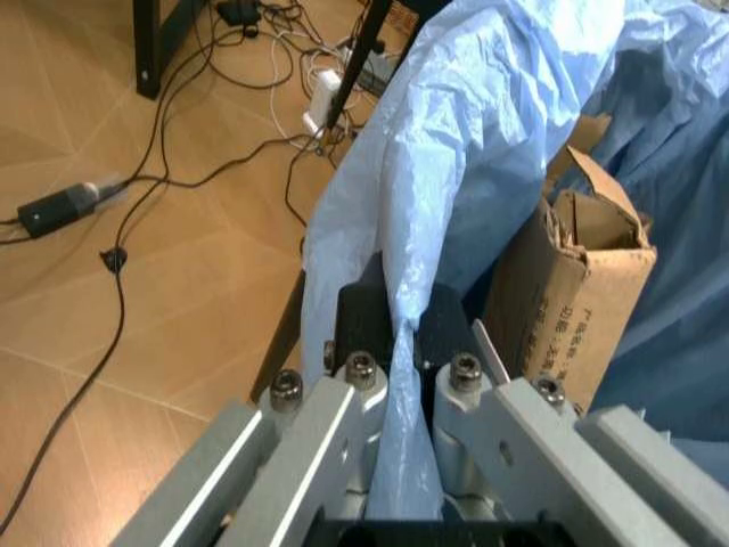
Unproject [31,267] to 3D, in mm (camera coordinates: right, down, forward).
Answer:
(-694, -14, 764)

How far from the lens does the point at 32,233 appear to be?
30.65 inches

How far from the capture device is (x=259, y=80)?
1326mm

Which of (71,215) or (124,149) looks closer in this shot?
(71,215)

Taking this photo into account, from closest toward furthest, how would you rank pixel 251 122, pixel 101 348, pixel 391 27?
pixel 101 348
pixel 251 122
pixel 391 27

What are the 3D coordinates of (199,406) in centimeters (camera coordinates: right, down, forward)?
(-34.3, 20.6, 77.4)

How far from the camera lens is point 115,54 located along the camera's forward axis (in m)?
1.116

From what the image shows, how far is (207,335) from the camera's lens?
0.848 metres

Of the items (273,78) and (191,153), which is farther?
(273,78)

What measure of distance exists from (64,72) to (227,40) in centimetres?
52.4

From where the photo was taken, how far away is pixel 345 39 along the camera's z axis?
1727 millimetres

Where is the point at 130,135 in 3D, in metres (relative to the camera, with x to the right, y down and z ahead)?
(-0.640, -0.291, 1.006)

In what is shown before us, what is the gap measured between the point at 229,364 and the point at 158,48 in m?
0.707

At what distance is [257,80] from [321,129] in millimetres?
279

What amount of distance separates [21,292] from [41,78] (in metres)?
0.513

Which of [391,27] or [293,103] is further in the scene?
[391,27]

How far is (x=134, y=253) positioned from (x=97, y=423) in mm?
304

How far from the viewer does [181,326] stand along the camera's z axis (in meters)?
0.834

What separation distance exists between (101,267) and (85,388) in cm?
21.7

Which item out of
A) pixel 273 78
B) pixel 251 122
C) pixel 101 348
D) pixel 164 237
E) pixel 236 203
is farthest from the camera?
pixel 273 78

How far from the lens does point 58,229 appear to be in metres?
0.817

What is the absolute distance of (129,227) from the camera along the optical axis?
0.888 meters

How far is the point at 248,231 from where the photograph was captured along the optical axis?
101.9cm
